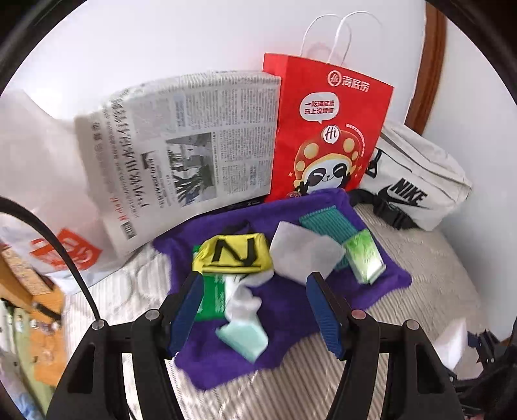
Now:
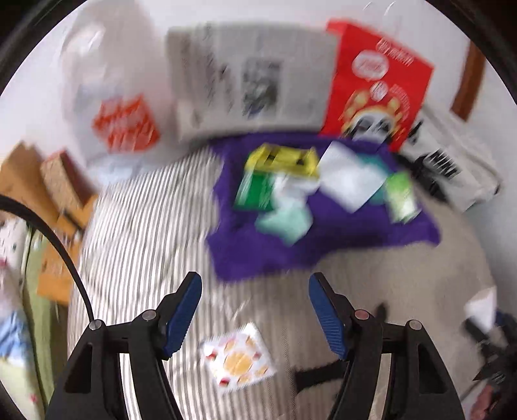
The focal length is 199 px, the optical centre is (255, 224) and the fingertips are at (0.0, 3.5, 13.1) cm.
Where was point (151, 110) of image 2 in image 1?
[80, 236]
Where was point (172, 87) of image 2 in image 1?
[93, 196]
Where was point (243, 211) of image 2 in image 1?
[203, 321]
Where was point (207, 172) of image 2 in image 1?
[157, 272]
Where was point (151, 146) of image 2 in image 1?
[95, 261]
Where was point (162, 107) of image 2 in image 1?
[90, 227]
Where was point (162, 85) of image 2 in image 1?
[82, 202]
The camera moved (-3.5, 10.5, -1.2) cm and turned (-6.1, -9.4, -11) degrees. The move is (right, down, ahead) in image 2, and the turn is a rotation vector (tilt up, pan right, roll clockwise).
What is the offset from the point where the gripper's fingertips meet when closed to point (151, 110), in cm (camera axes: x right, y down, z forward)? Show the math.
Match in image 1: (80, 236)
Lens distortion: too large to triangulate
Depth ≈ 20.5 cm
Right of the camera ≈ -13.8 cm
Down from the camera ≈ -15.0 cm
Offset = (right, down, depth) - fingertips = (-13.8, -15.0, 20.5) - (0.0, 3.5, 13.1) = (-13.8, -18.5, 7.4) cm
Between the fingers? no
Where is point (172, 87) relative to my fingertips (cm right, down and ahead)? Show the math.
Match in image 1: (93, 196)
Lens distortion: too large to triangulate
Depth ≈ 20.7 cm
Right of the camera ≈ -11.4 cm
Down from the camera ≈ -18.7 cm
Offset = (right, down, depth) - fingertips = (-11.4, -18.7, 20.7) - (0.0, 3.5, 13.1) = (-11.4, -22.2, 7.6) cm
Between the fingers? no
